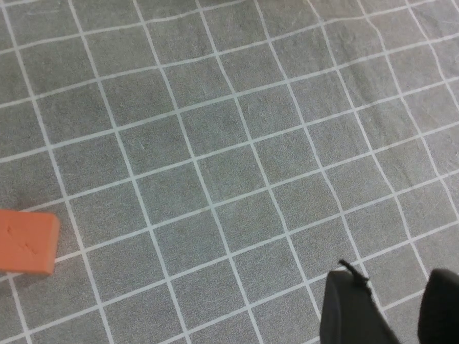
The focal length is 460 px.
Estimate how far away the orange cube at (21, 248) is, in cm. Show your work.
Physical size ≈ 3.7 cm
Opposite edges: (20, 273), (25, 211)
Size in pixels = sqrt((25 - 20)^2 + (273 - 211)^2) = 62 px
Depth = focal length * physical size / size in pixels = 460 * 3.7 / 62 = 27.5 cm
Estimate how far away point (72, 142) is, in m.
0.33
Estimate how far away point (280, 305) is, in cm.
33.9
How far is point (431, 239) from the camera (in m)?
0.38
